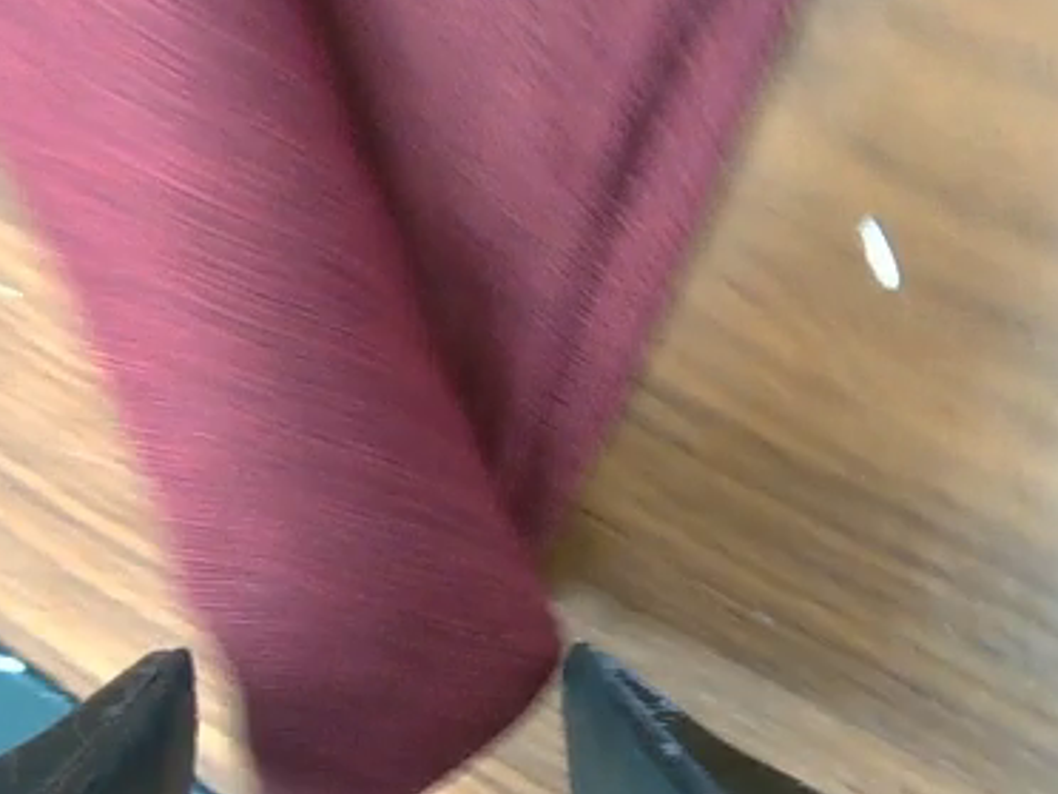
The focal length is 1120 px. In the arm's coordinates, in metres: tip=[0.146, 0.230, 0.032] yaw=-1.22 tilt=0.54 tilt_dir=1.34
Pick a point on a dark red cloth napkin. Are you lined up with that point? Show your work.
Dark red cloth napkin: pixel (359, 120)
Going straight down, the gripper lands at: (376, 673)
Error right in the image: about -0.015 m
Error up in the image: about 0.064 m
Image right, in the arm's axes = (cos(yaw), sin(yaw)) = (cos(-1.22), sin(-1.22)) = (0.344, -0.939)
Image up, in the arm's axes = (-sin(yaw), cos(yaw)) = (0.939, 0.344)
Move = error right * image right + error up * image up = -0.015 * (0.344, -0.939) + 0.064 * (0.939, 0.344) = (0.055, 0.036) m
New position = tip + move = (0.146, 0.230) + (0.055, 0.036) = (0.201, 0.266) m
Distance to move = sqrt(0.055^2 + 0.036^2) = 0.066 m
Lined up (within 0.02 m)? 0.066 >= 0.02, so no
